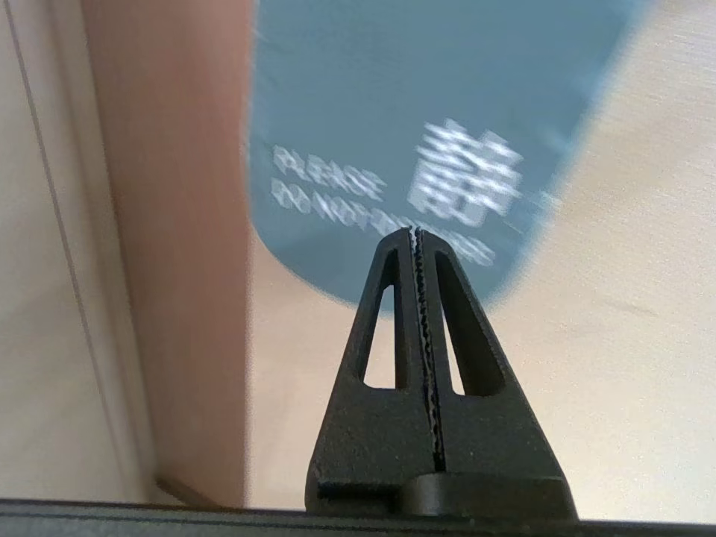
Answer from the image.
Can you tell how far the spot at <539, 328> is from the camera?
9.0 in
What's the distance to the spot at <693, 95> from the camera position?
6.4 in
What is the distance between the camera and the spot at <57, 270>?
20.0 in
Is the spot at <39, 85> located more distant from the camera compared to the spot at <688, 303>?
yes
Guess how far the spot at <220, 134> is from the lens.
20.0 in
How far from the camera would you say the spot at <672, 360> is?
8.4 in
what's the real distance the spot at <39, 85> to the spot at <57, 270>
7.4 in
